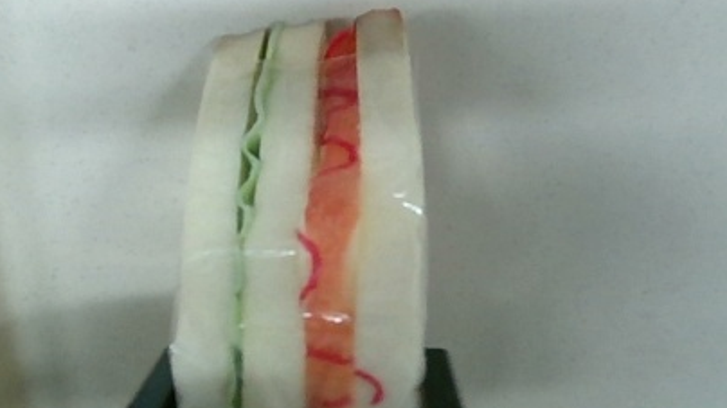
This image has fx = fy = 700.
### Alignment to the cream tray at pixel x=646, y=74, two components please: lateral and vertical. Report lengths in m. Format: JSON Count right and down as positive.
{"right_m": 0.088, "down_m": -0.070}

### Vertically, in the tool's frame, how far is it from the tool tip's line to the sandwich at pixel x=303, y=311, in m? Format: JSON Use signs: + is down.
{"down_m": -0.030}

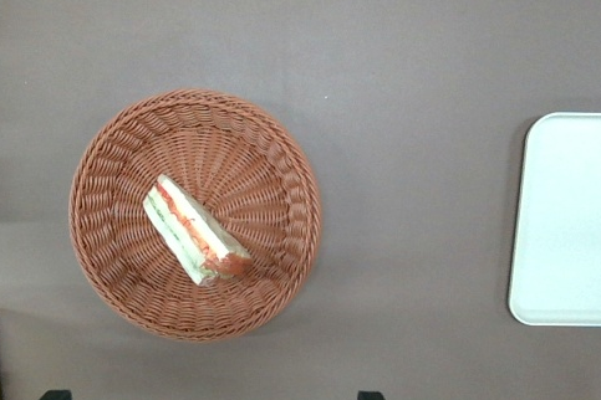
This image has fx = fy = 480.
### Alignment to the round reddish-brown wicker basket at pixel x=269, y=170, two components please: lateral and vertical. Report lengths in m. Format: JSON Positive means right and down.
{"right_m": 0.032, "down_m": -0.071}

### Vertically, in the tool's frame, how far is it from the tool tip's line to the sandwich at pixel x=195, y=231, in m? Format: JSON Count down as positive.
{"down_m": -0.008}

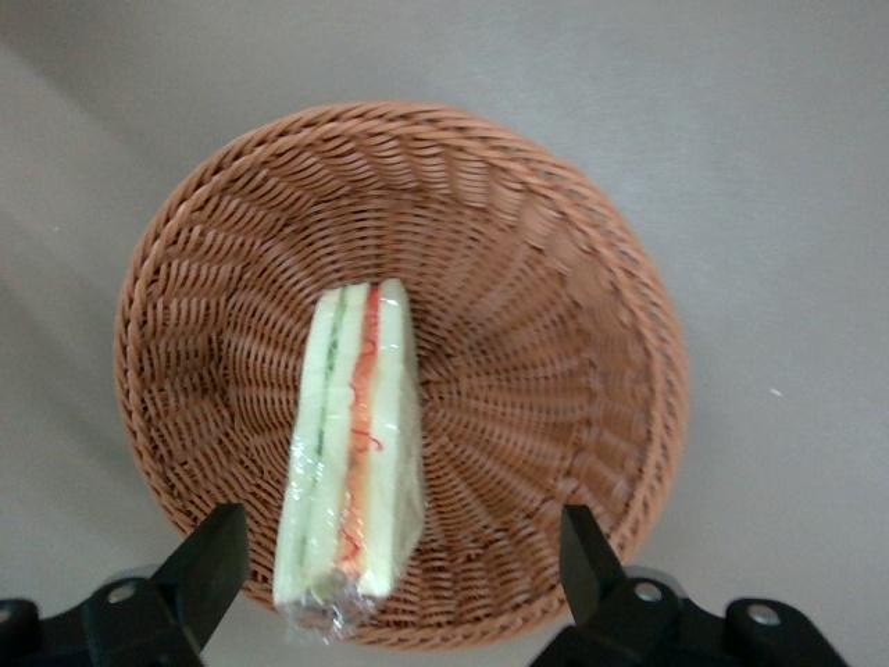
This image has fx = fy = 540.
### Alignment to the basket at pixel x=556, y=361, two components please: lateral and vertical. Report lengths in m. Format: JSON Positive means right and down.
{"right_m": 0.072, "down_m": -0.018}

